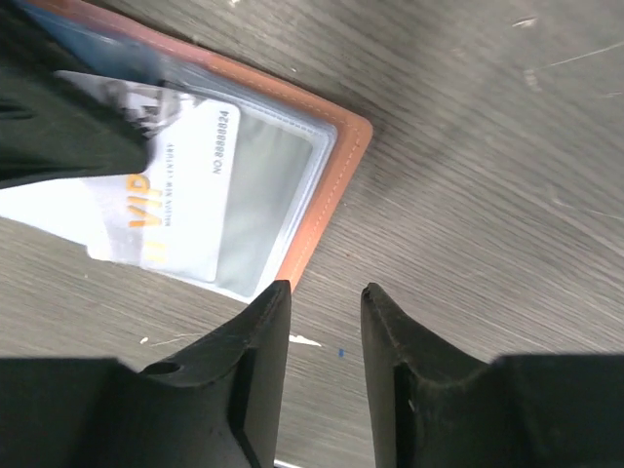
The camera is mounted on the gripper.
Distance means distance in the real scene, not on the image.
The straight-line distance between the point at [18, 220] and the point at [1, 57] is 10 cm.
Of the point at [18, 220] and the point at [23, 171], the one in front from the camera's view is the point at [23, 171].
The point at [248, 87] sits deeper in the scene than the point at [1, 57], by 4 cm.
